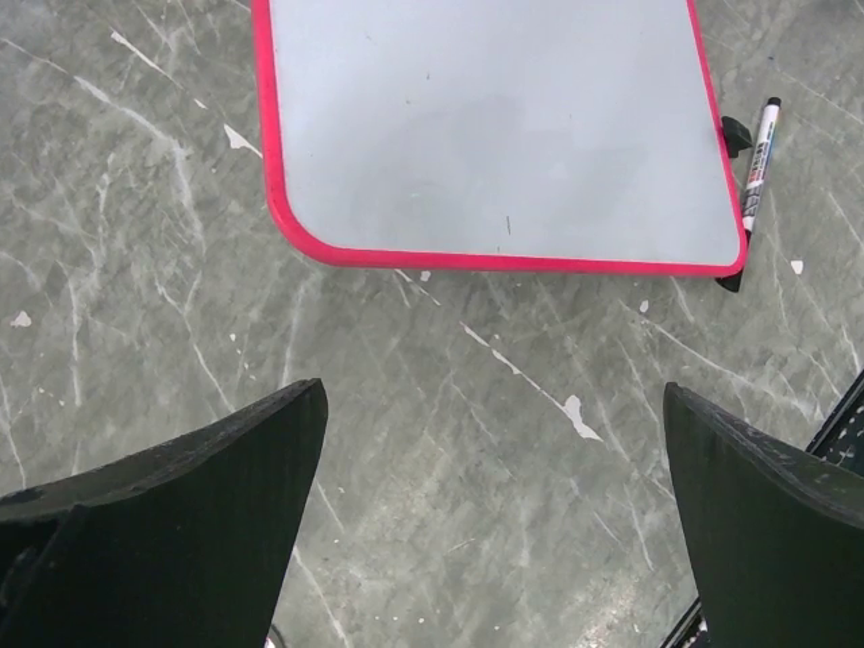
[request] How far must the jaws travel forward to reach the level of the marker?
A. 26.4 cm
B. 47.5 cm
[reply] A.
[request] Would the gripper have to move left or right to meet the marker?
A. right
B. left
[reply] A.
